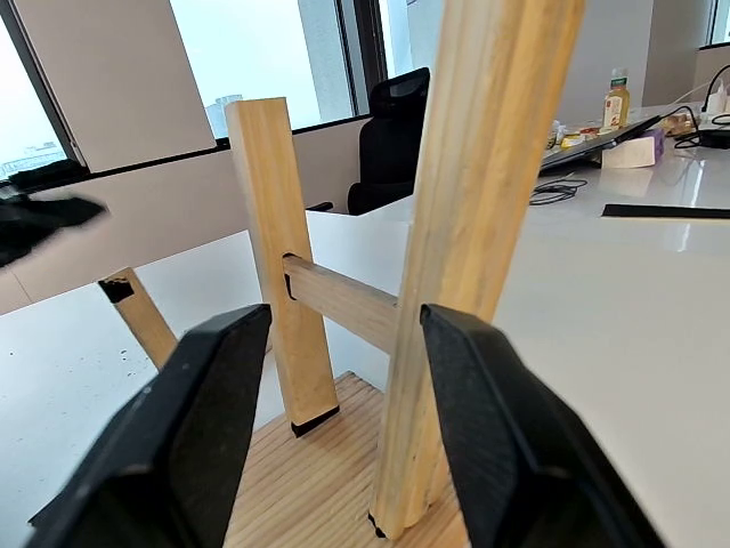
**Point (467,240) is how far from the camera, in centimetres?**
10.1 centimetres.

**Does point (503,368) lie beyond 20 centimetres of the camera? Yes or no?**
No.

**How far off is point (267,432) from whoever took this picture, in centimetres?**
25.1 centimetres.

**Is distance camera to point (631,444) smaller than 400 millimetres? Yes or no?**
Yes.

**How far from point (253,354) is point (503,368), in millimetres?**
60 millimetres.

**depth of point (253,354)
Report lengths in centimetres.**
9.1 centimetres.

